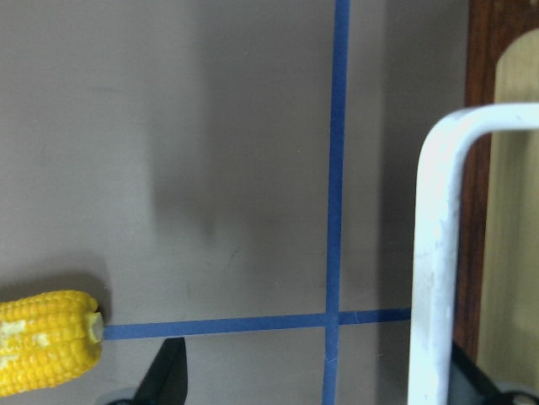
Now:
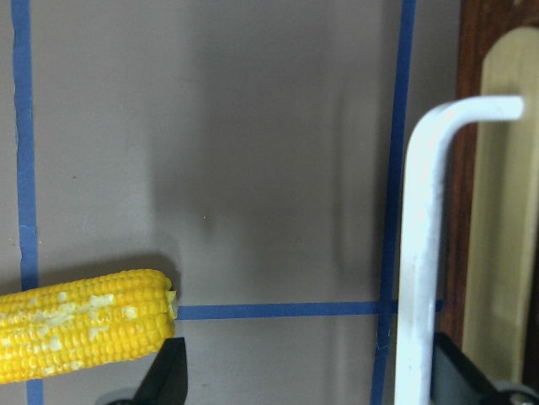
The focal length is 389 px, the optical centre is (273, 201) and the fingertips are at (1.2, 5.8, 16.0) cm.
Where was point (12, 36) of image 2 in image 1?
out of view
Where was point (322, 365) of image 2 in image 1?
[269, 381]
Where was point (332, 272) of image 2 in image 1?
[274, 285]
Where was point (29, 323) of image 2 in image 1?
out of view
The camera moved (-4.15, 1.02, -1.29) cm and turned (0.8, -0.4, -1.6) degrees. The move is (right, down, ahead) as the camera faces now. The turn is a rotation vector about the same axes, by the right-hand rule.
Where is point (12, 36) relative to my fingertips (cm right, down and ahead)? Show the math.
Match in image 1: out of view, so can't triangulate
Estimated depth: about 22.3 cm
Right of the camera = (x - centre x) * depth / focal length = (12 - 273) * 22.3 / 389 = -15.0 cm
Down from the camera = (y - centre y) * depth / focal length = (36 - 201) * 22.3 / 389 = -9.5 cm
Offset = (right, down, depth) - fingertips = (-15.0, -9.5, 22.3) - (1.2, 5.8, 16.0) = (-16.2, -15.3, 6.3) cm
Between the fingers? no
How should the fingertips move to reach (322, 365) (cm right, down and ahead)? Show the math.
Match in image 1: (269, 381)
Lens distortion: small
With the camera's turn undone = (269, 381) rotated by (-0.8, 0.4, 1.6) degrees = (267, 387)
Shift in x = 267 - 322 = -55 px
Pixels from centre = 267 - 273 = -6 px
Depth = (focal length * move right - pixels from centre * move ahead) / shift = (389 * (-4.15) - (-6) * (-1.29)) / (-55) = (-1614.35 - 7.74) / (-55) = -1622.09 / (-55) = 29.5 cm
Right of the camera = (x - centre x) * depth / focal length = (322 - 273) * 29.5 / 389 = 3.7 cm
Down from the camera = (y - centre y) * depth / focal length = (365 - 201) * 29.5 / 389 = 12.4 cm
Offset = (right, down, depth) - fingertips = (3.7, 12.4, 29.5) - (1.2, 5.8, 16.0) = (2.5, 6.6, 13.5) cm
Between the fingers? no
